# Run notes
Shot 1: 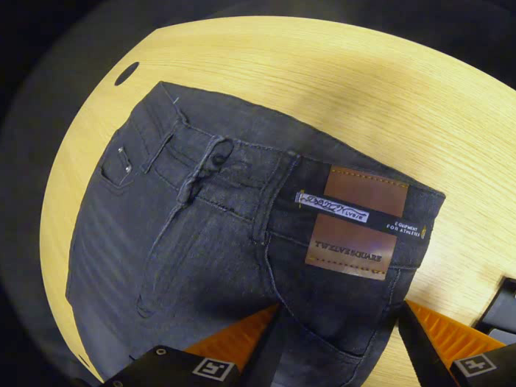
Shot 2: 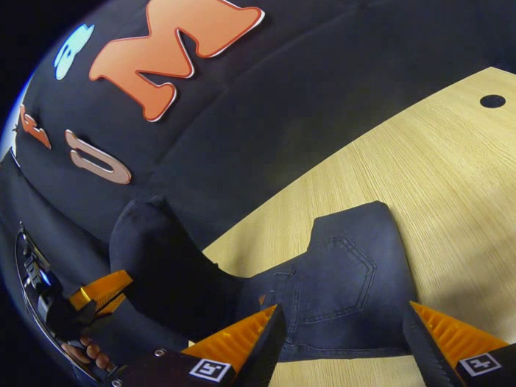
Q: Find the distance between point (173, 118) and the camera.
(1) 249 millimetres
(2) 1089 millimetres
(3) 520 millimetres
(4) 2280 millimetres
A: (3)
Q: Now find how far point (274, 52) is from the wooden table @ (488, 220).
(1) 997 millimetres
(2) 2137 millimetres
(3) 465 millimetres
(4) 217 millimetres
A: (3)
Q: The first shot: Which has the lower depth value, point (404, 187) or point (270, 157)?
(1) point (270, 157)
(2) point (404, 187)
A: (2)
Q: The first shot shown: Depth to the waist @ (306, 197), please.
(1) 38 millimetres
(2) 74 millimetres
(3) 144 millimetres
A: (3)
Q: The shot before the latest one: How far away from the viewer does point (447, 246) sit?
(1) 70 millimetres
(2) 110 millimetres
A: (2)
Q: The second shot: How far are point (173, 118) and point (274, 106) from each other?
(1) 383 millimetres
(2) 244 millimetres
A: (2)
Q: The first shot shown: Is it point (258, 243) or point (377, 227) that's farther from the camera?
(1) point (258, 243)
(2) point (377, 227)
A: (1)
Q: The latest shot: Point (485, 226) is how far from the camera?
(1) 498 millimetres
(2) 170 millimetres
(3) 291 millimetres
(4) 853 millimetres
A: (2)
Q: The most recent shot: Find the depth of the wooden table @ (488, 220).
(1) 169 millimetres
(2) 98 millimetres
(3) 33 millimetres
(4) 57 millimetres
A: (1)
